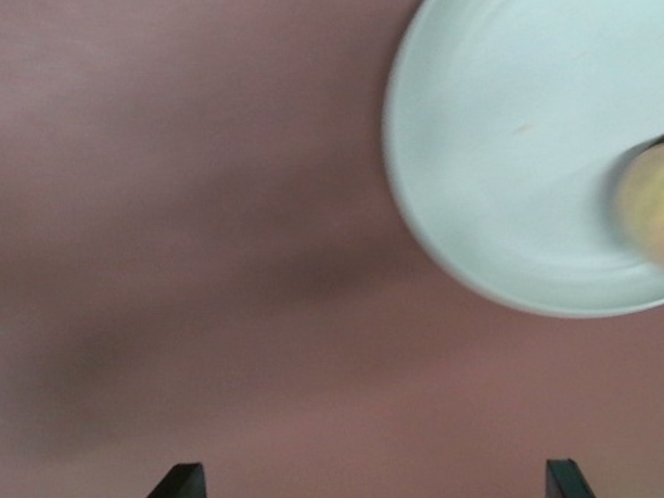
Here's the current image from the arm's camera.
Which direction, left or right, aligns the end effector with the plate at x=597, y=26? right
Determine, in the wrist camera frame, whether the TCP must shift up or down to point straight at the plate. up
